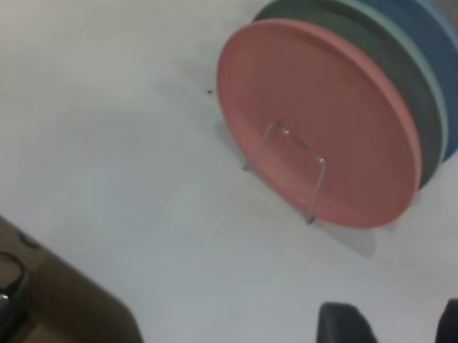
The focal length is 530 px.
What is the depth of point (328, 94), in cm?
40.6
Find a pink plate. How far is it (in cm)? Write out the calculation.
Location: (289, 73)
Edges: (233, 35), (407, 209)
Size in the image = sqrt((407 - 233)^2 + (209 - 35)^2) = 246 px
Actual size: about 19.2 cm
Depth = focal length * actual size / size in the image = 530 * 19.2 / 246 = 41.4 cm
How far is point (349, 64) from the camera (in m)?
0.36
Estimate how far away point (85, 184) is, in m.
0.54
